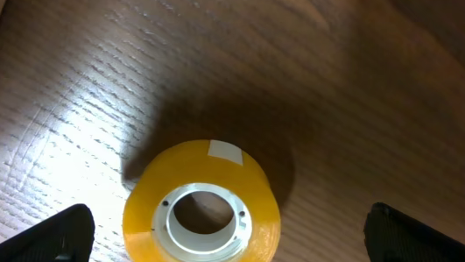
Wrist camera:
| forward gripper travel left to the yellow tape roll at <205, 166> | 1 centimetre |
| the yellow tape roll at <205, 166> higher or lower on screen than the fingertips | higher |
